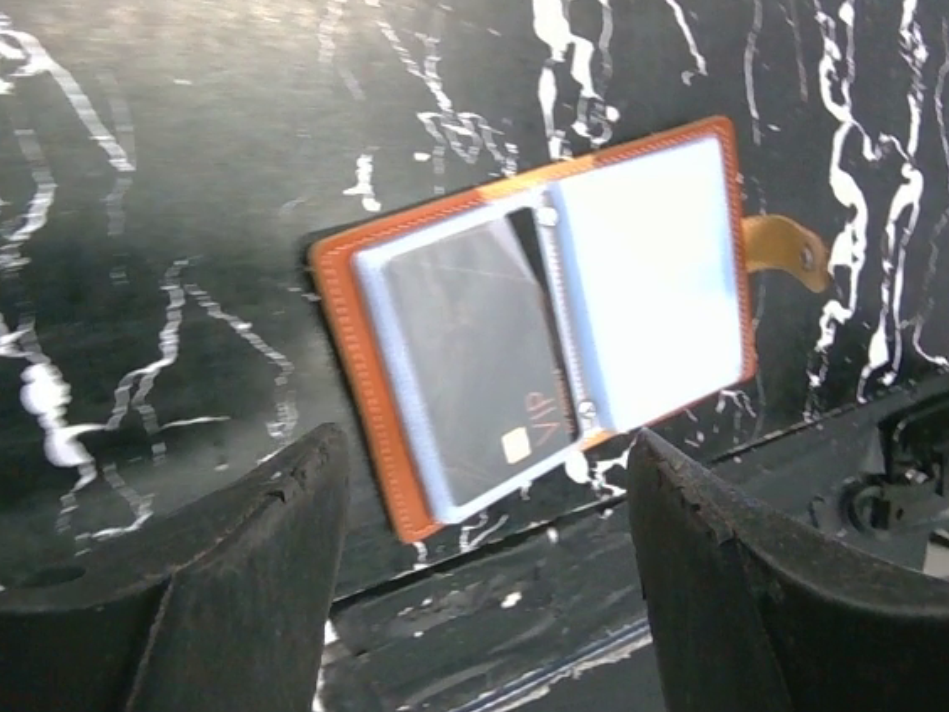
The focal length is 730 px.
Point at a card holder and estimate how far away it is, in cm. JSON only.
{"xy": [492, 288], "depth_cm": 22.7}
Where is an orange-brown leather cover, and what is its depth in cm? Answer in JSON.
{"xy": [334, 249], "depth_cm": 20.5}
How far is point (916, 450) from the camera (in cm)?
37.8
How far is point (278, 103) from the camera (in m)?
0.196
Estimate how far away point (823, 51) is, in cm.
28.9
